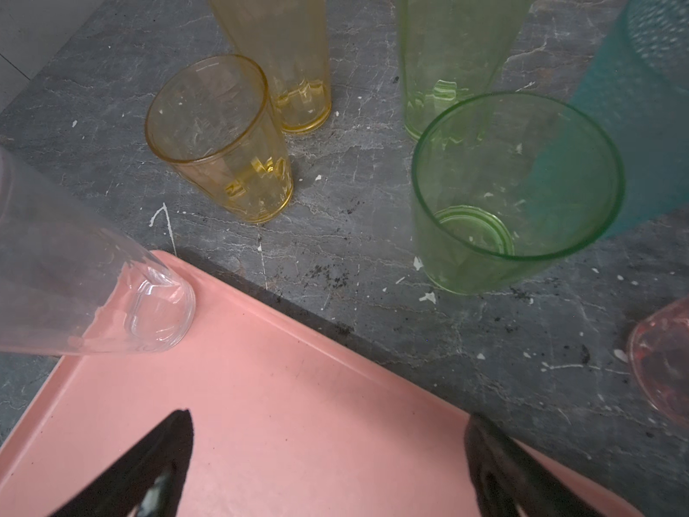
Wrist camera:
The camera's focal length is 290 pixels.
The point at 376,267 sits 0.220 meters from the camera.
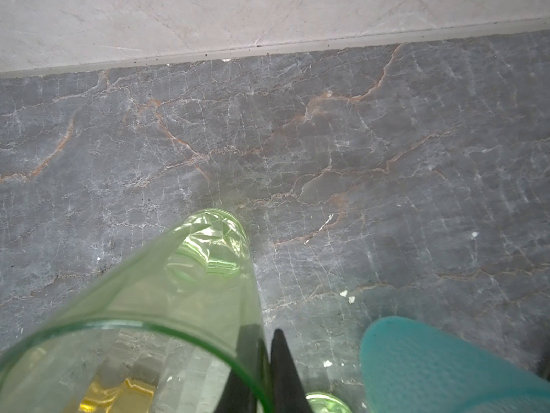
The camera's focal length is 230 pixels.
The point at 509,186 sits 0.192 meters from the camera.
